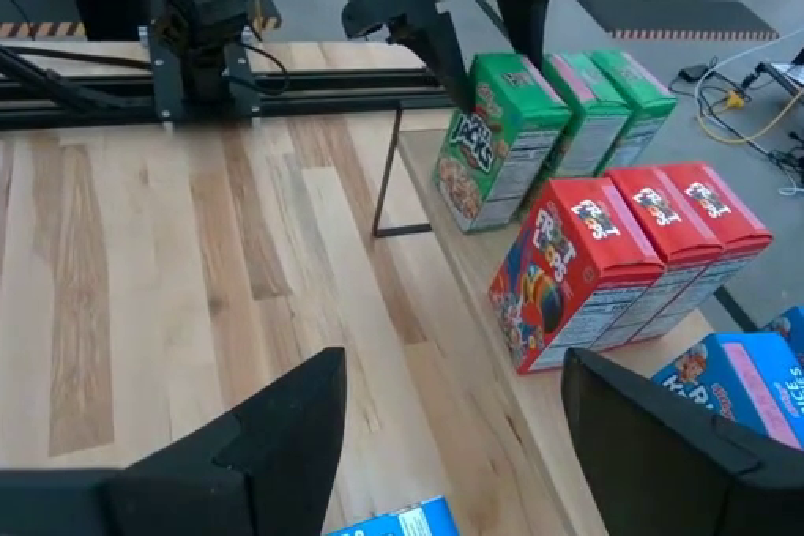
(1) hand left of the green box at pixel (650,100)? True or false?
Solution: True
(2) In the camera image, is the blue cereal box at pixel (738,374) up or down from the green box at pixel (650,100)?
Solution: Down
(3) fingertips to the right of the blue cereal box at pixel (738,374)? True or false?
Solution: False
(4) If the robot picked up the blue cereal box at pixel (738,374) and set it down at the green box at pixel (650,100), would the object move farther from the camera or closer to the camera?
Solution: Farther
